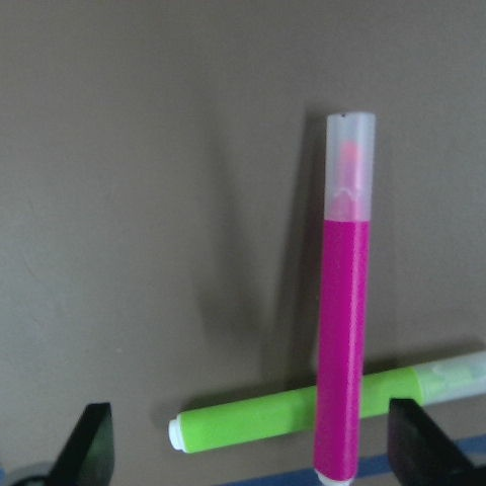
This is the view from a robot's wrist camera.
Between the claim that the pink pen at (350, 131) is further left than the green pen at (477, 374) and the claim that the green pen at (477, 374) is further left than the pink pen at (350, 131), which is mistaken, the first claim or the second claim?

The second claim.

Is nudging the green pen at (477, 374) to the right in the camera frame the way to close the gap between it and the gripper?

No.

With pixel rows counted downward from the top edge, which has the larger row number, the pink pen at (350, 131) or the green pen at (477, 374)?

The green pen.

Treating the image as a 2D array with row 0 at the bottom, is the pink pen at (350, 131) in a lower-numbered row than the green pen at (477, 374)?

No.

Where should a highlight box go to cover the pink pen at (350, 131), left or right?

Right.

